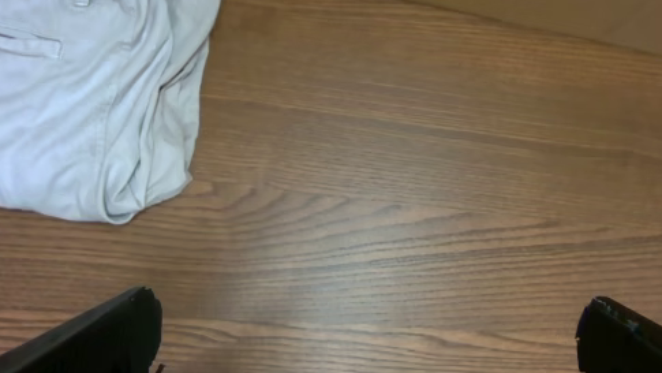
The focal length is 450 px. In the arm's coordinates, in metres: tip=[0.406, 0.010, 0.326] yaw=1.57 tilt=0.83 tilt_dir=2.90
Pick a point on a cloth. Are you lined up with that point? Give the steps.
Cloth: at (73, 36)
Where the gripper would land if it went straight down: (278, 313)
Error right in the picture ≈ -0.205 m
Error up in the picture ≈ 0.235 m
Picture right, in the arm's axes = (cos(yaw), sin(yaw)) = (cos(1.57), sin(1.57)) = (0.001, 1.000)
Picture up, in the arm's axes = (-sin(yaw), cos(yaw)) = (-1.000, 0.001)
Move = error right × picture right + error up × picture up = -0.205 × (0.001, 1.000) + 0.235 × (-1.000, 0.001) = (-0.235, -0.205) m
Goal = tip + move = (0.406, 0.010) + (-0.235, -0.205) = (0.171, -0.195) m
Length of the move = √((-0.235)² + (-0.205)²) = 0.312 m
Lined up (within 0.02 m)? 0.312 ≥ 0.02, so no
